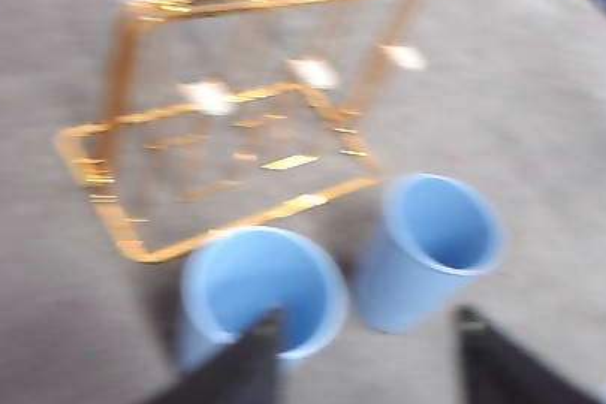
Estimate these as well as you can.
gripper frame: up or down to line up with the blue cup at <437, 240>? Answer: Down.
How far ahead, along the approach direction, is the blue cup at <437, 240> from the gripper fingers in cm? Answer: 34.7 centimeters.
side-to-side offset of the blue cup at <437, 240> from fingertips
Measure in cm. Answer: 5.0 centimeters to the right.
